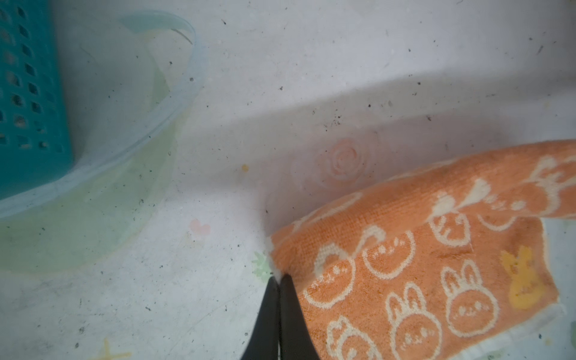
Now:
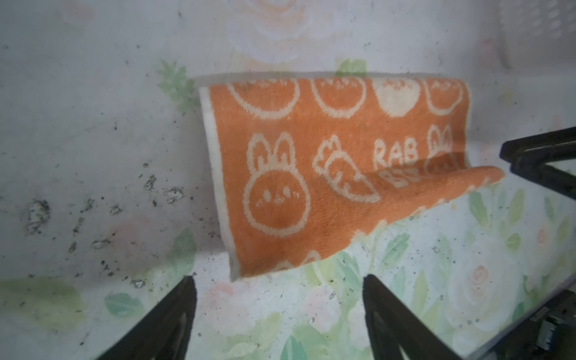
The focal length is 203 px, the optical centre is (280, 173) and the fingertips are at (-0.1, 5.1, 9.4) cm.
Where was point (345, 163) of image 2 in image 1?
[417, 315]
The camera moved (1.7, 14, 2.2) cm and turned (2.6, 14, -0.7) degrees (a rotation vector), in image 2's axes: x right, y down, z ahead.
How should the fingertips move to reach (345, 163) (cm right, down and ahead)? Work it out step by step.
In image 1: (417, 315)
Lens distortion: small
Without the rotation = (417, 315) rotated by (-2.6, -14, 0.7) degrees = (355, 312)
Disparity in y = 312 − 163 = 149 px
Pixels from centre = 312 − 173 = 139 px
Depth = (focal length × move down − pixels from centre × move ahead) ÷ disparity = (203 × 14 − 139 × 2.2) ÷ 149 = (2842 − 305.8) ÷ 149 = 2536.2 ÷ 149 = 17.0 cm
Right of the camera = (x − centre x) × depth ÷ focal length = (345 − 280) × 17.0 ÷ 203 = 5.4 cm
Down from the camera = (y − centre y) × depth ÷ focal length = (163 − 173) × 17.0 ÷ 203 = -0.8 cm
Offset = (right, down, depth) − fingertips = (5.4, -0.8, 17.0) − (-0.1, 5.1, 9.4) = (5.5, -5.9, 7.6) cm
If I closed now, would that point be between the fingertips? no
